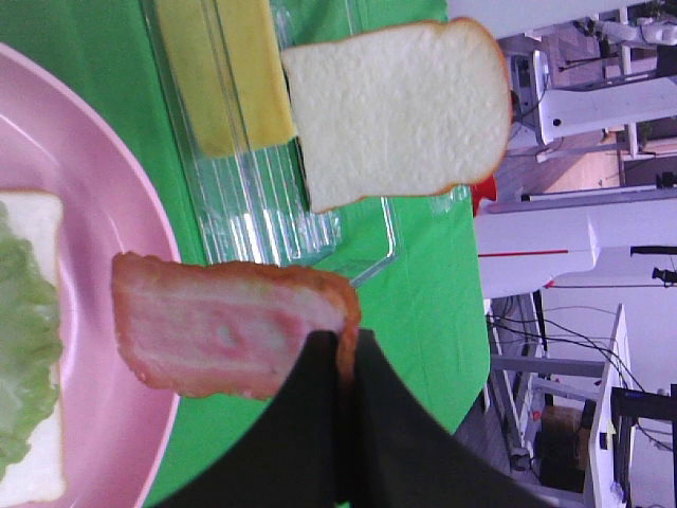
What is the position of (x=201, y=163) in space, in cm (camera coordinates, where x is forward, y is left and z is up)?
(27.1, 7.0, 3.5)

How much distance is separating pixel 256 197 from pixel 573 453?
3333 mm

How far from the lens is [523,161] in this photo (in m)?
3.323

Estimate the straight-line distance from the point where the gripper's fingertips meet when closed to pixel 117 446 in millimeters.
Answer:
132

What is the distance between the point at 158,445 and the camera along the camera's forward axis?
0.682 ft

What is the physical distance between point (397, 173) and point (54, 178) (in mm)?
189

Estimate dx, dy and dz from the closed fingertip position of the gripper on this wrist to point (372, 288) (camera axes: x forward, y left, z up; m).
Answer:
(0.302, -0.030, -0.015)

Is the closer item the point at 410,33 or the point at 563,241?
the point at 410,33

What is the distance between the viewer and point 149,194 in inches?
8.31

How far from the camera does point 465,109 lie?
29.7 cm

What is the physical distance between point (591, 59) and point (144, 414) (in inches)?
187.13

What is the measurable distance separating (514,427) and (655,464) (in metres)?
0.676

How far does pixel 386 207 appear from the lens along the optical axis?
1.161 ft

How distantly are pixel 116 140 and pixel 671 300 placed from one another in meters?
3.308

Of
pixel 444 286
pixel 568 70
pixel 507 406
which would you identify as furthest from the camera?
pixel 568 70

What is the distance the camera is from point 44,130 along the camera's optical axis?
7.52 inches

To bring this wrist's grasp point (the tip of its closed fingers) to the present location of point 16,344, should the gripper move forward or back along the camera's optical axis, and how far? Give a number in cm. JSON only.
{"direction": "forward", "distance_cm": 4.7}

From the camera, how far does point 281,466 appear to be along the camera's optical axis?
0.068m

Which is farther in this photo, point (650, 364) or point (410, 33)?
point (650, 364)

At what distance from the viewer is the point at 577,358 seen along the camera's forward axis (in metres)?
3.125

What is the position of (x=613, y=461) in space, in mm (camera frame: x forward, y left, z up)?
(1624, -852, -712)

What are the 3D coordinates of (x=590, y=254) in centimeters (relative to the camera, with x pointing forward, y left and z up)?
(152.6, -73.7, -6.8)

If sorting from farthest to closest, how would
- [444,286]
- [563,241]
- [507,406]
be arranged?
[507,406] → [563,241] → [444,286]

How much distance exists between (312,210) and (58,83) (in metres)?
0.189

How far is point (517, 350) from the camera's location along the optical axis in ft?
10.057

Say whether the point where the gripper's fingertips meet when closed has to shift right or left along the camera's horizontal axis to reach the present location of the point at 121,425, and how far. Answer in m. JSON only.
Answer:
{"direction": "left", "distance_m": 0.086}

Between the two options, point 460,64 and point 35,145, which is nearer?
point 35,145
